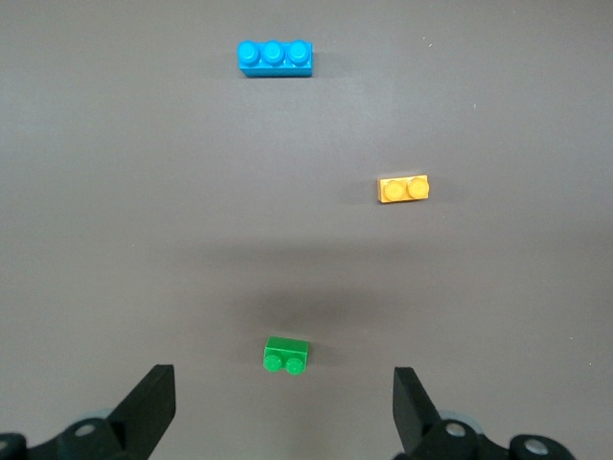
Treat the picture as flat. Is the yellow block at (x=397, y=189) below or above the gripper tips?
above
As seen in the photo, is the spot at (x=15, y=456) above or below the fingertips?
below
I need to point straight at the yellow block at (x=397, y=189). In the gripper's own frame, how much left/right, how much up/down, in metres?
0.124 to the right / 0.092 up
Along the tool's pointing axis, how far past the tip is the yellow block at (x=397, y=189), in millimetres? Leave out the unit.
330
